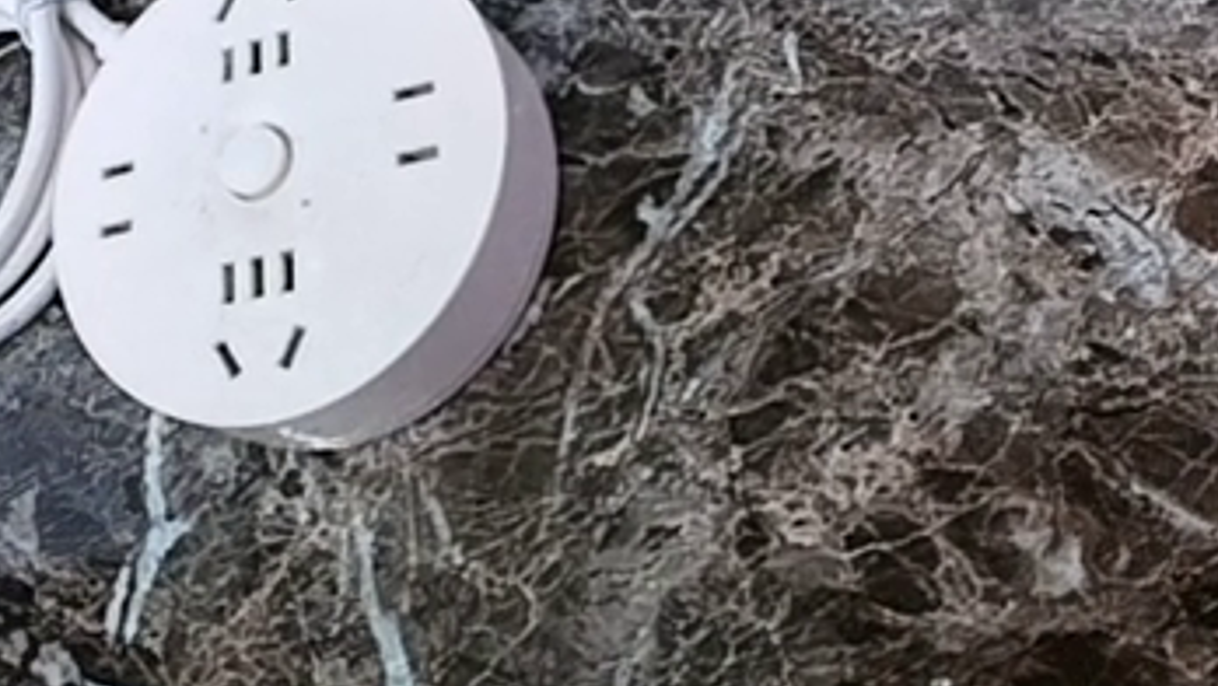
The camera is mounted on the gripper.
Suppose a fan blew on the white socket adapter block seen at x=306, y=197 from the side that faces away from the centre of the picture. Which way would it get pushed, left or right?
(a) right (b) left
a
Suppose the white socket adapter block seen at x=306, y=197 moved straight down the image without any sideways drift. Would it end up in the left half of the frame?
(a) no (b) yes
b
